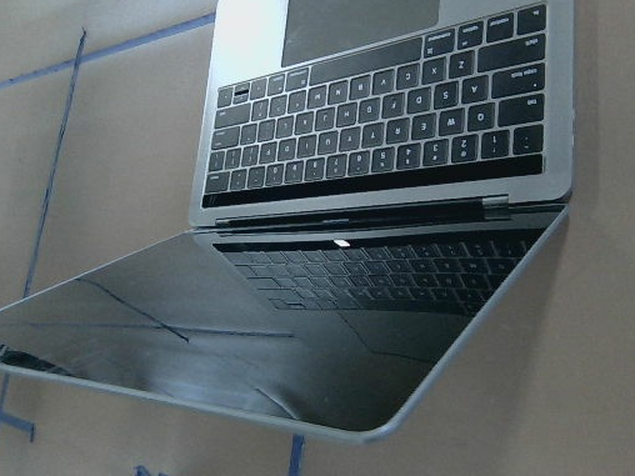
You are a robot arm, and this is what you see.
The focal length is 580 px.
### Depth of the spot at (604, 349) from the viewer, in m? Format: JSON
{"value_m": 0.279}

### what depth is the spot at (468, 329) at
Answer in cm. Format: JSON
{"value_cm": 19.0}

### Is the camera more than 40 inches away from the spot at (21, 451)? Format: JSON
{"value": false}

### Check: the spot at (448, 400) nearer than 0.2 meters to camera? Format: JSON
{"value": false}

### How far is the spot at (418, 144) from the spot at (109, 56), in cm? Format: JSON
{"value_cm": 42.3}

